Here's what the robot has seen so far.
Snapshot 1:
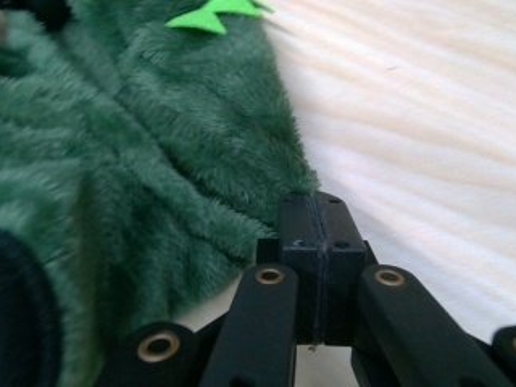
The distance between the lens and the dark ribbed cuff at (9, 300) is 6.9 centimetres.
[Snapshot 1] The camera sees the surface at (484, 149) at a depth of 12.7 centimetres.
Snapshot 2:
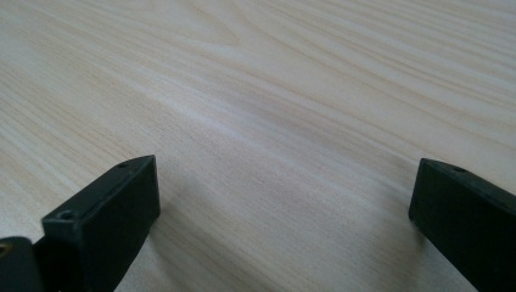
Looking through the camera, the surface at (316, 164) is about 10.6 centimetres away.
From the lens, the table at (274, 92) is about 12.2 centimetres away.
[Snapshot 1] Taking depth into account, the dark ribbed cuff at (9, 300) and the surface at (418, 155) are 12.8 centimetres apart.
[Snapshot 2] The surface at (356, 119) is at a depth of 11.5 centimetres.
